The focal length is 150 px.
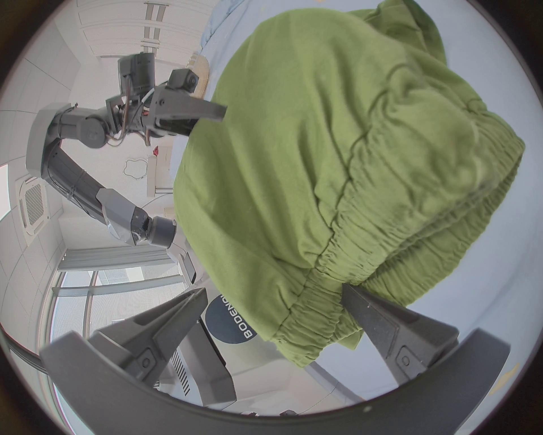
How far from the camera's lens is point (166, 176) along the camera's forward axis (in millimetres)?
2631

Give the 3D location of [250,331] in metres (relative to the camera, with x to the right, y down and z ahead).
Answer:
(-0.025, 0.138, 0.152)

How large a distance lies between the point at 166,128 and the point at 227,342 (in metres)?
0.27

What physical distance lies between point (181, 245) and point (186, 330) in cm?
34.1

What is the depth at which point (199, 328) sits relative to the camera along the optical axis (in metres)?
0.14

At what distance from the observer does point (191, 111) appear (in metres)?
0.10

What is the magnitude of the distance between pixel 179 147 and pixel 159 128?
603mm

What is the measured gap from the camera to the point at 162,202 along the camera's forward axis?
9.361 feet

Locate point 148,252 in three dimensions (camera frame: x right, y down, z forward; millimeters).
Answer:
(-2663, 735, 2578)

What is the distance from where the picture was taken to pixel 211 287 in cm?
20.2

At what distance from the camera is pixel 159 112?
0.10 meters

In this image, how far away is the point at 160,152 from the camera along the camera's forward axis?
92.47 inches

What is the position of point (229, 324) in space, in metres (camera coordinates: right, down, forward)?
(-0.052, 0.134, 0.156)

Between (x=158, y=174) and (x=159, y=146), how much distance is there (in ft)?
1.83

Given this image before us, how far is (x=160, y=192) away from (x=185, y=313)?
361.5 cm

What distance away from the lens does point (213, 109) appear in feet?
0.35

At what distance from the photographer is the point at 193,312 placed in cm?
6.9
